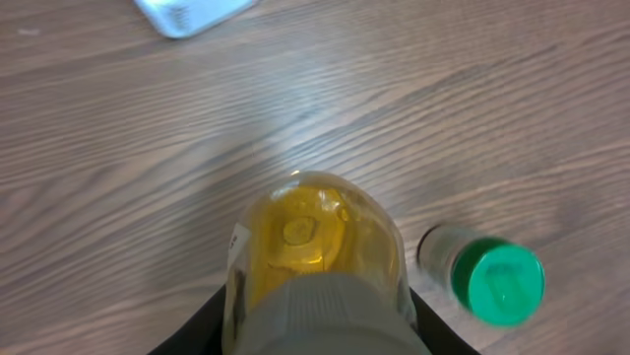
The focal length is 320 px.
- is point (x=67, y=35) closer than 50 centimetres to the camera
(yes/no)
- yes
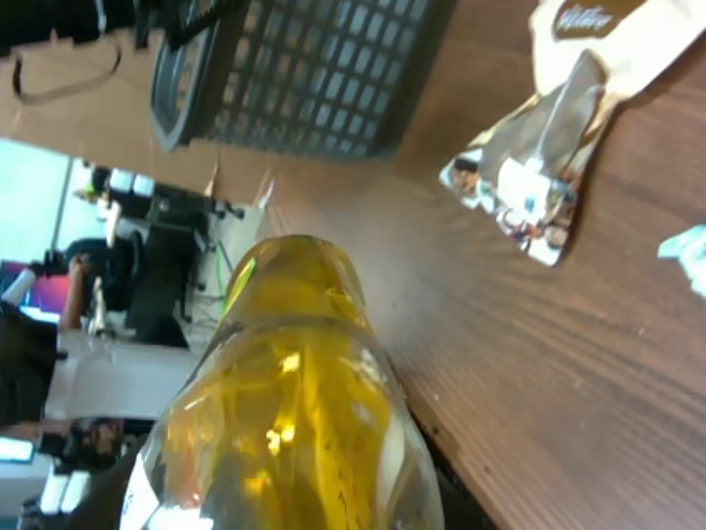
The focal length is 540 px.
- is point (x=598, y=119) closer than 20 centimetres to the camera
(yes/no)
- no
